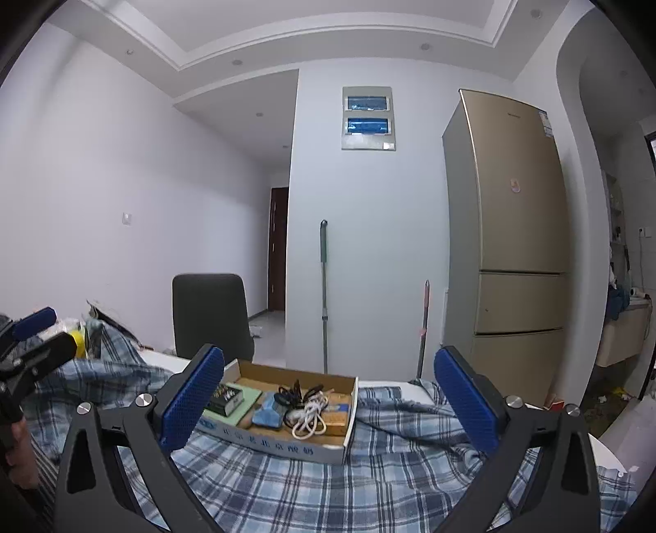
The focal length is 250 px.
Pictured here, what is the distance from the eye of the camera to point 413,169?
1.341 meters

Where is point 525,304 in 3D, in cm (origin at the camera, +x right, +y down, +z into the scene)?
(82.2, 12.8, 80.2)

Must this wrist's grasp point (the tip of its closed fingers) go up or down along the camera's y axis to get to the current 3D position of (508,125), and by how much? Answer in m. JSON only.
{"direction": "up", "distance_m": 0.697}

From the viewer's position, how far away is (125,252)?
1482 millimetres

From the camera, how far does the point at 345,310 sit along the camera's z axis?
1457 mm

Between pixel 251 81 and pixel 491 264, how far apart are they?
212.0 cm

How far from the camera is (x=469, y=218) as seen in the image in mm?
958

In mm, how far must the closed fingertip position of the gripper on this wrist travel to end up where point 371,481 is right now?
224

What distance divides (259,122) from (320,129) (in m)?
1.371

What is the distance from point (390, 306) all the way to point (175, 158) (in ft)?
7.453

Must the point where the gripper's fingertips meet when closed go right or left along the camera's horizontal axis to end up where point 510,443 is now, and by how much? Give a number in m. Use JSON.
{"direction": "right", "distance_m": 0.051}

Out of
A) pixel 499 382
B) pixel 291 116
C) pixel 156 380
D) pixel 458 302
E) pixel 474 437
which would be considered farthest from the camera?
pixel 291 116

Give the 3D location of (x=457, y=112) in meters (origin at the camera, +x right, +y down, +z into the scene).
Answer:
(0.625, -0.771, 0.905)

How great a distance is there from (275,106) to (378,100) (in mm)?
1196

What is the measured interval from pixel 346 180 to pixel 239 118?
1.724 m

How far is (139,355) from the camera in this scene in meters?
0.361

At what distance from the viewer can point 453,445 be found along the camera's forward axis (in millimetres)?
241

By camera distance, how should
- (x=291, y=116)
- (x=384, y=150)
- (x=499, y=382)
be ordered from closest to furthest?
(x=499, y=382) → (x=384, y=150) → (x=291, y=116)

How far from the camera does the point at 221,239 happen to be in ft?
9.514

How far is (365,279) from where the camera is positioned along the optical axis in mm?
1430

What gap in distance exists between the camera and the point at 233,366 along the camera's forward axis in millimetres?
447

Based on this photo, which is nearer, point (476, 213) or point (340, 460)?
point (340, 460)

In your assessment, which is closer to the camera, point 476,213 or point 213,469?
point 213,469

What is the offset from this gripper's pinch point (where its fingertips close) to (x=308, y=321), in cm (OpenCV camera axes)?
(-10.9, 25.1, 137.0)

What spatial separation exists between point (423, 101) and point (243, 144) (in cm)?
247.4

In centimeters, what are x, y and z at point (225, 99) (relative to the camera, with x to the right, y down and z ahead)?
(-93.9, -160.9, 178.2)

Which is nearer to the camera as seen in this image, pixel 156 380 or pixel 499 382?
pixel 156 380
